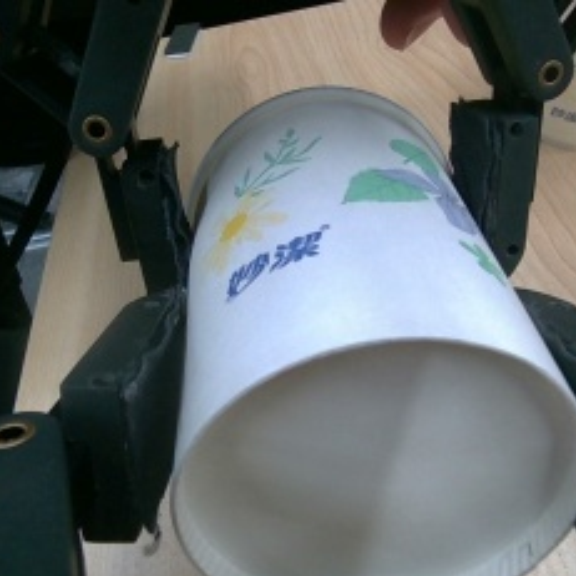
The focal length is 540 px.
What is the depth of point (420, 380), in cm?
6.3
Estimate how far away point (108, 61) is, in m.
0.094
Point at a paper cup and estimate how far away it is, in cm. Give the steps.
Location: (385, 477)
Edges: (188, 342), (542, 342)
Size in the image = 542 - 188 = 354 px
Real size ~ 4.5 cm
Distance = focal length * real size / size in the image = 540 * 4.5 / 354 = 6.9 cm
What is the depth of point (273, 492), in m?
0.070
